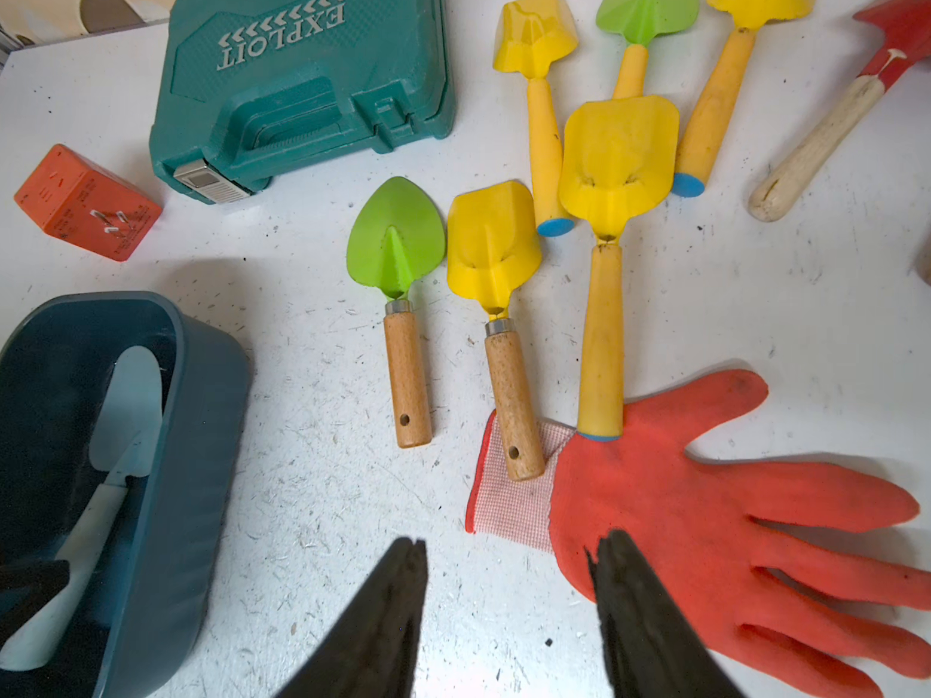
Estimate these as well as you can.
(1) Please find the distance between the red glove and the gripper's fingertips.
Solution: 16.3 centimeters
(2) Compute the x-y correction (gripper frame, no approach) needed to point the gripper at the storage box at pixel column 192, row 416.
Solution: left: 19.5 centimeters; down: 6.8 centimeters
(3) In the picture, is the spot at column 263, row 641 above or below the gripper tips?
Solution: below
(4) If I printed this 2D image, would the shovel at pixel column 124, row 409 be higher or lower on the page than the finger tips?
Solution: higher
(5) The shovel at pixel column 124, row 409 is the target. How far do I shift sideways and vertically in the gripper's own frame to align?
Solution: left: 29.3 centimeters; down: 10.1 centimeters
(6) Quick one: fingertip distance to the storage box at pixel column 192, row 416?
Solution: 24.8 centimeters
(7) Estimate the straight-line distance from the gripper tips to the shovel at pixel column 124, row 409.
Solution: 36.2 centimeters
